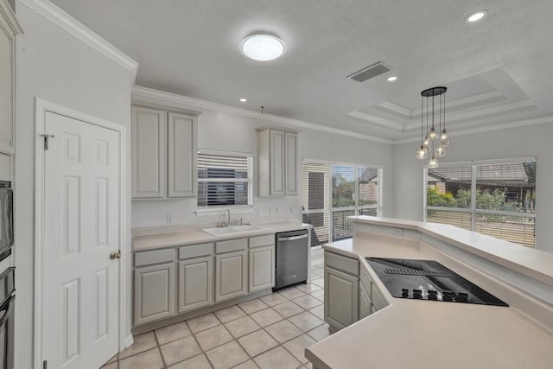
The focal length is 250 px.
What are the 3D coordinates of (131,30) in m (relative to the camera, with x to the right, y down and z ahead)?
(-1.14, -1.22, 1.98)

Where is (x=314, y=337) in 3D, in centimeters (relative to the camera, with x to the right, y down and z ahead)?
(39, 157, 258)

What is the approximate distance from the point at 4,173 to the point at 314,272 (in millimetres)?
4108

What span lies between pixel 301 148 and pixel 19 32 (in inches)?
150

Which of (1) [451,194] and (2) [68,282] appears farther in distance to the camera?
(1) [451,194]

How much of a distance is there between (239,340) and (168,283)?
0.96 metres

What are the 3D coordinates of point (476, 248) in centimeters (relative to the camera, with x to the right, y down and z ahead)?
(131, 42, 164)

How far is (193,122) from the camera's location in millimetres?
3227

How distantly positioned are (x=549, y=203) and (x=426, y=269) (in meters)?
4.02

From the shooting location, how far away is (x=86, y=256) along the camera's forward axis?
201cm

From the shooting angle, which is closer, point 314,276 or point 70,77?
point 70,77

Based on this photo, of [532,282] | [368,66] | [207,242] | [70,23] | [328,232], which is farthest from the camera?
[328,232]

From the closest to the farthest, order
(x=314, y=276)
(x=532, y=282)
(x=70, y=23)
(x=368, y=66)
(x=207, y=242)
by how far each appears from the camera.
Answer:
1. (x=532, y=282)
2. (x=70, y=23)
3. (x=368, y=66)
4. (x=207, y=242)
5. (x=314, y=276)

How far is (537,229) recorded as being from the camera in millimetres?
4285

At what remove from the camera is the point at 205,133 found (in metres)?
3.64

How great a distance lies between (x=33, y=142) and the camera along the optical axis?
1643 millimetres

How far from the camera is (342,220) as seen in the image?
5496 mm

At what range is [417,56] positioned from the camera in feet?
7.61

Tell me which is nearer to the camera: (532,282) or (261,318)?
(532,282)

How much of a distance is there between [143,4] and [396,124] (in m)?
4.98

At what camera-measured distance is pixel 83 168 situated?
1.99 metres

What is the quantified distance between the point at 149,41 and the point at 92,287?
2.11m

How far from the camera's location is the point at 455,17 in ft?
5.84
